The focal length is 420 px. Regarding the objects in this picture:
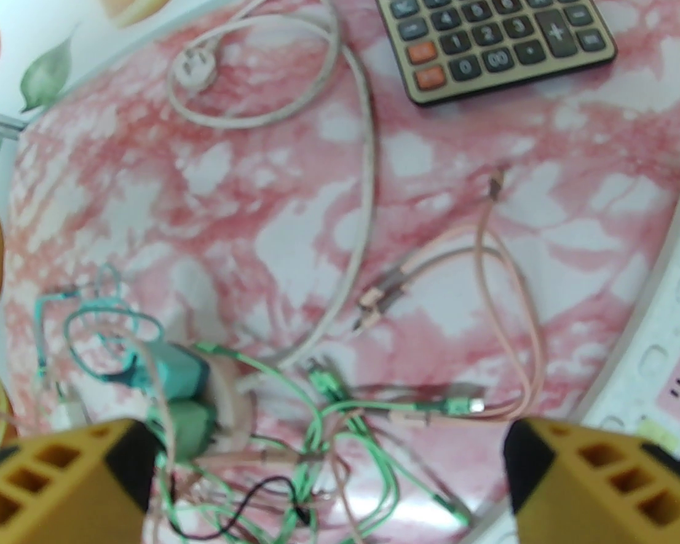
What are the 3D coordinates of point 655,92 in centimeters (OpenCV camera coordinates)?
(20.0, -10.8, 17.4)

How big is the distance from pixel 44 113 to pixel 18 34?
179 millimetres

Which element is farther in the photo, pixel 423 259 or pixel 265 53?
pixel 265 53

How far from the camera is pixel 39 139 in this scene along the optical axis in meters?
0.468

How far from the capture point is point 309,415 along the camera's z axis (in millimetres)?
263

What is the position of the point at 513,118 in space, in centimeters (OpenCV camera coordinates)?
(10.4, -9.0, 21.6)

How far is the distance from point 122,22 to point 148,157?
0.649 feet

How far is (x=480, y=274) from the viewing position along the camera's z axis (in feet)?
0.723

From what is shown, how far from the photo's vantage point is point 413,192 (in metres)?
0.241

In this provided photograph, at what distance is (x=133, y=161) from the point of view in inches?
13.75

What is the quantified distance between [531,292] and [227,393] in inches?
7.81

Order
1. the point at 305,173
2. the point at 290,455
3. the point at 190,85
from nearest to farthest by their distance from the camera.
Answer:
the point at 290,455 < the point at 305,173 < the point at 190,85

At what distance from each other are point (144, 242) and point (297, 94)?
18.5 cm

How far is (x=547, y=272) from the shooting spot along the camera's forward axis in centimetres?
20.7

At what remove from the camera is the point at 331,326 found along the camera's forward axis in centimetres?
25.9

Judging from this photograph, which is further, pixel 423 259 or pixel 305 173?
pixel 305 173

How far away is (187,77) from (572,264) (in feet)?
1.031

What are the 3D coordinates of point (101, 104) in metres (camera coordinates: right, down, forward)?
(-0.279, -0.194, 0.388)

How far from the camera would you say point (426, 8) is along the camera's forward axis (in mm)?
217

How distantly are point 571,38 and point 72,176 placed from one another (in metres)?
0.512

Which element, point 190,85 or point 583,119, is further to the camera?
point 190,85

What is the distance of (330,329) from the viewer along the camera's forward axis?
25.9 cm

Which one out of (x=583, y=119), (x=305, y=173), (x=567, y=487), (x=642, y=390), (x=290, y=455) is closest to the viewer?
(x=567, y=487)
